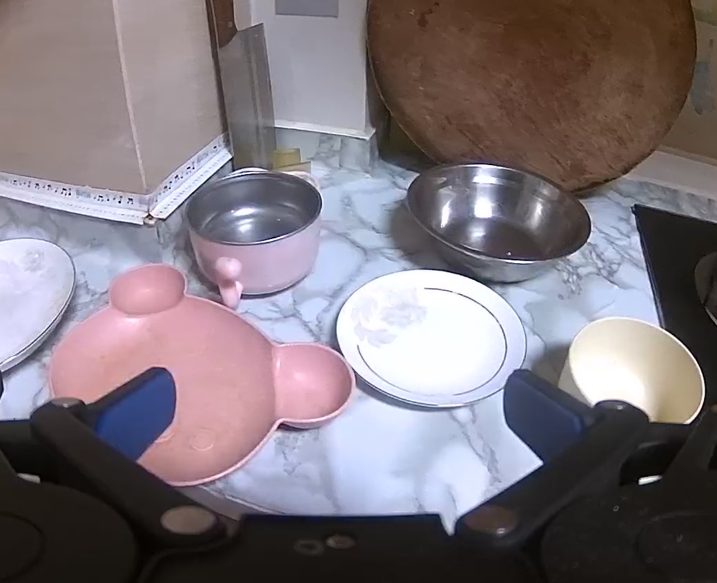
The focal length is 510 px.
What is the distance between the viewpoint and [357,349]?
40.7cm

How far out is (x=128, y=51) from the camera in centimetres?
37.7

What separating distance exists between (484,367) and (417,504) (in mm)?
133

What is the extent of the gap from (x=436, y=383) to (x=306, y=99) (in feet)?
1.315

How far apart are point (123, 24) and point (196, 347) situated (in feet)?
0.919

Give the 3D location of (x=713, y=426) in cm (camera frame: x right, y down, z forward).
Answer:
(6.4, 2.6, 7.5)

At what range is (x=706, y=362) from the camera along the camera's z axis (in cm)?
39.6

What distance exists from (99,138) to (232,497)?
34.7 centimetres

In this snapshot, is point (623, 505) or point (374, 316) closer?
point (623, 505)

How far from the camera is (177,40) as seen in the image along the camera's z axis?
43.6 centimetres

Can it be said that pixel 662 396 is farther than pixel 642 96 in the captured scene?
No

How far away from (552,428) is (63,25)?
47.9cm

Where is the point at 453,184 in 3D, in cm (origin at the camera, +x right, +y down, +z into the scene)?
(10.6, -11.8, 55.7)

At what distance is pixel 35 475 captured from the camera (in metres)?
0.076

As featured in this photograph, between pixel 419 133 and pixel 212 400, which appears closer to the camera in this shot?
pixel 212 400

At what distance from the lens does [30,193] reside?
1.651 ft

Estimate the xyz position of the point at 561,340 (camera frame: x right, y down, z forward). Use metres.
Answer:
(0.179, 0.045, 0.429)

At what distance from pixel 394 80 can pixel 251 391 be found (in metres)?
0.386

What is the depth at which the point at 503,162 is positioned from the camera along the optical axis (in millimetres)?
593

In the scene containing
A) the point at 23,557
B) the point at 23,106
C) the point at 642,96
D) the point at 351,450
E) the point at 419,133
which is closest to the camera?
the point at 23,557

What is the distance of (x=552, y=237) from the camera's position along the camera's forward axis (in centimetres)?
50.5

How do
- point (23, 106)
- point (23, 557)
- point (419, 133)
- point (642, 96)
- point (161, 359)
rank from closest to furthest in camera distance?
point (23, 557)
point (161, 359)
point (23, 106)
point (642, 96)
point (419, 133)

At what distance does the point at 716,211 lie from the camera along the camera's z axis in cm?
61.8
